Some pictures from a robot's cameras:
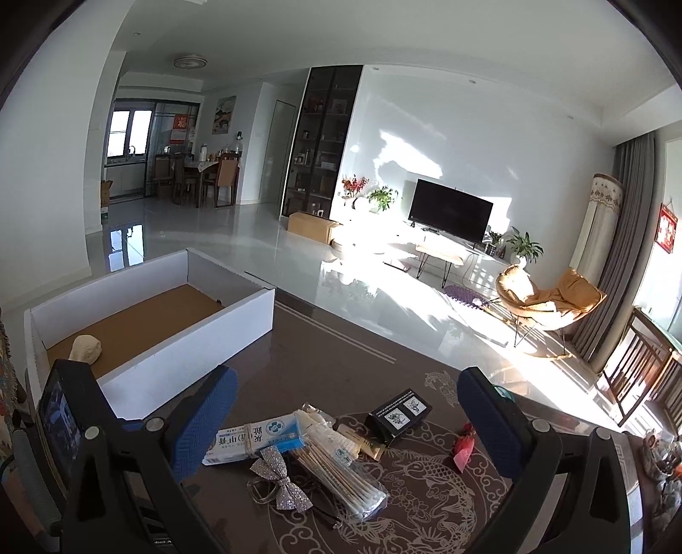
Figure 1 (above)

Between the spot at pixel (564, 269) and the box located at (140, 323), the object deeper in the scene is the spot at pixel (564, 269).
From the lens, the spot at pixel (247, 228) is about 310 centimetres away.
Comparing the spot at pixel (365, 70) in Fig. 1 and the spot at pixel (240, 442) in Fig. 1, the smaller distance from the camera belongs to the spot at pixel (240, 442) in Fig. 1.
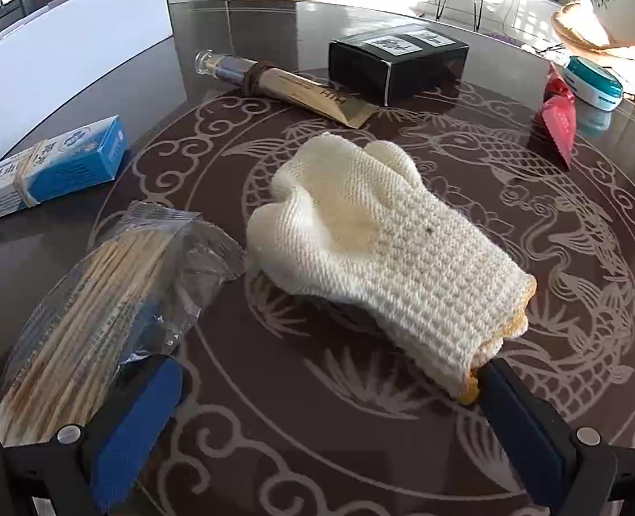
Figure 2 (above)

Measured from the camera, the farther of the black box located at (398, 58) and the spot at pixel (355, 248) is the black box located at (398, 58).
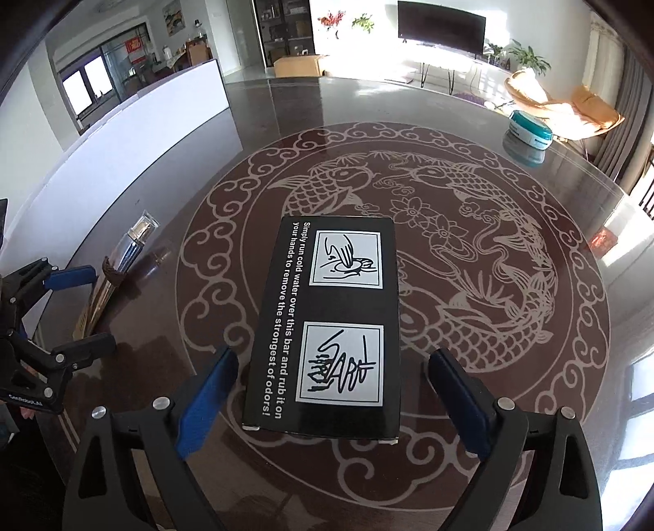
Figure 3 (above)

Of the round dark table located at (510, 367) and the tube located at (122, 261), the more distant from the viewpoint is the tube.
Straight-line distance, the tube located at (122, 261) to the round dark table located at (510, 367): 28 centimetres.
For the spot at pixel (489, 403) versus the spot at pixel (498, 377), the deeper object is the spot at pixel (498, 377).
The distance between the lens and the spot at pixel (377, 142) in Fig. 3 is 22 centimetres.
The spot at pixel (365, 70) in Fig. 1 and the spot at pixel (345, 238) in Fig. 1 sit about 225 centimetres from each other.
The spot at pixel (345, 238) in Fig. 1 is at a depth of 297 centimetres.
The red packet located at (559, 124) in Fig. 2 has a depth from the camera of 18 centimetres.
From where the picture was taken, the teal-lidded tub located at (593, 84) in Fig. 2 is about 23 centimetres away.
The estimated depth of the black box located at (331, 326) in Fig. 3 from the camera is 10 centimetres.
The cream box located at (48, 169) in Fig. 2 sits 15 centimetres from the camera.
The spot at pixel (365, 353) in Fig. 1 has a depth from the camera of 55 centimetres.
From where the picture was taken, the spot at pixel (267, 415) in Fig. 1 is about 36 centimetres away.
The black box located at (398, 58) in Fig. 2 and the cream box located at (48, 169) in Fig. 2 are 22 centimetres apart.
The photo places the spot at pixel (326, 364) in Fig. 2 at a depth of 12 centimetres.
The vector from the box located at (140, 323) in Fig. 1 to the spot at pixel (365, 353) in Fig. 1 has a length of 50 centimetres.
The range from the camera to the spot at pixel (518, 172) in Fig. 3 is 20 centimetres.
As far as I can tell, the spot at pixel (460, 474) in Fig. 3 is 8 centimetres from the camera.
